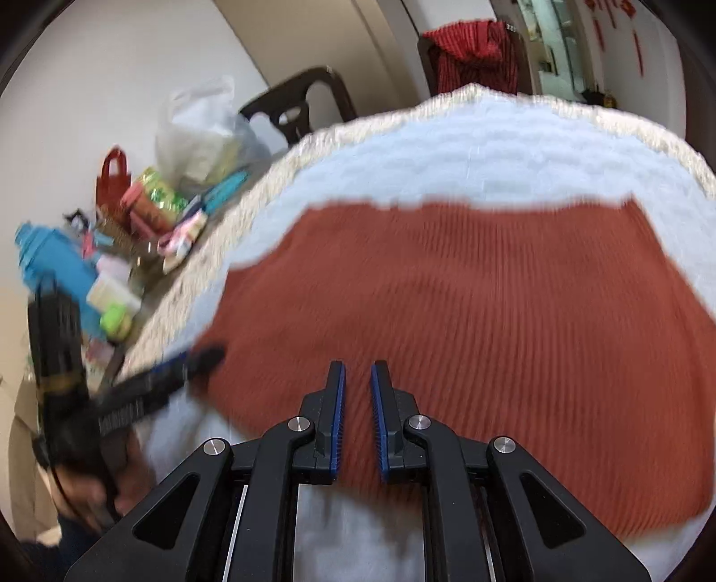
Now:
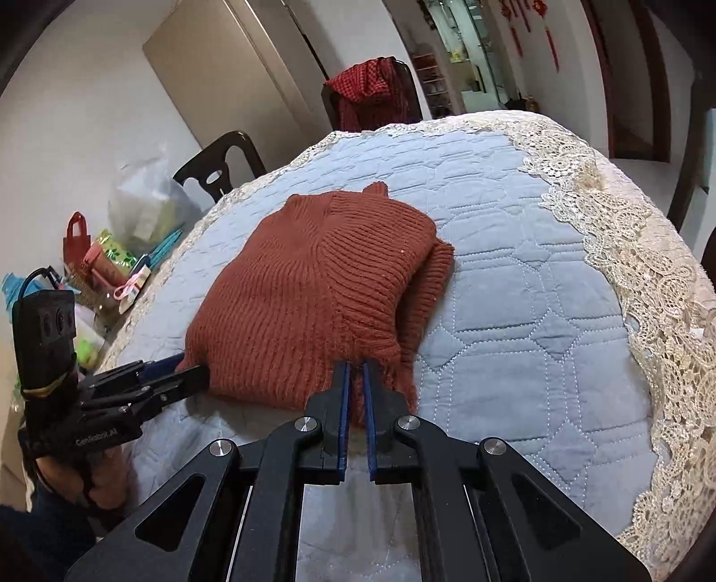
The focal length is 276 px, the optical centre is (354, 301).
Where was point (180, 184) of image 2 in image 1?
[247, 120]
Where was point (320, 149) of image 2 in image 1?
[456, 103]
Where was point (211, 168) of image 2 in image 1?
[287, 105]
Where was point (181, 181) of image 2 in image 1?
[250, 116]
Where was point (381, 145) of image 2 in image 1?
[552, 122]
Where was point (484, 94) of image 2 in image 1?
[556, 77]
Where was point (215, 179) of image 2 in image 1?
[291, 119]
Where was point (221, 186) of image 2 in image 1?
[297, 127]
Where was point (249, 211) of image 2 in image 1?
[375, 160]
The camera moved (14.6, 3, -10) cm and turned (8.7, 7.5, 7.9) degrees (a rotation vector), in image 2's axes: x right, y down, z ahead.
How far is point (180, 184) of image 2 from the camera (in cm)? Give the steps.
Match in image 1: (247, 120)
Lens distortion: too large to triangulate
Estimated depth: about 80.5 cm
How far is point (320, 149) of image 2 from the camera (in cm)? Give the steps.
Match in image 1: (456, 103)
Lens distortion: too large to triangulate
Estimated depth: about 49.8 cm
